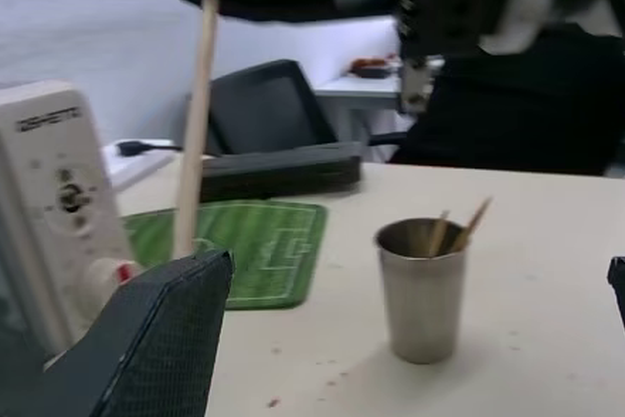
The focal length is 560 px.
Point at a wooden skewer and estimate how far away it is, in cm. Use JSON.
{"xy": [196, 125], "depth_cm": 18.6}
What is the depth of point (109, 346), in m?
0.065
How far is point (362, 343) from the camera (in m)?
0.401
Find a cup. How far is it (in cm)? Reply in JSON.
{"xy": [423, 288], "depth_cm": 35.4}
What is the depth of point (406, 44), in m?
0.197
